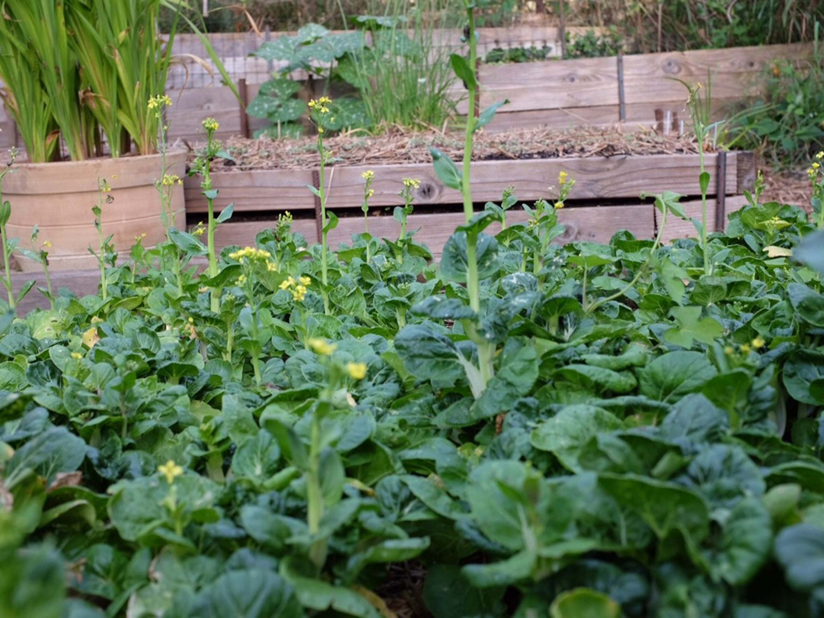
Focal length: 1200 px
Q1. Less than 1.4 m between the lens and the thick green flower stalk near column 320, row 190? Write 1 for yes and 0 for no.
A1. 0

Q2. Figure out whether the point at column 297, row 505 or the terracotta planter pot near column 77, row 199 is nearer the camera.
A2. I'd say the point at column 297, row 505.

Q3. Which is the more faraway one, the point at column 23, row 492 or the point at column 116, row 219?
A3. The point at column 116, row 219 is further.

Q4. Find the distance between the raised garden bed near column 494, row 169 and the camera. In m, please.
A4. Looks like 3.63 m.

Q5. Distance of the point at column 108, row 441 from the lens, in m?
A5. That's 2.26 m.

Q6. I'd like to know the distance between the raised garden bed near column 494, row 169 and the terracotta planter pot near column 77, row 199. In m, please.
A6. 1.23 m or so.

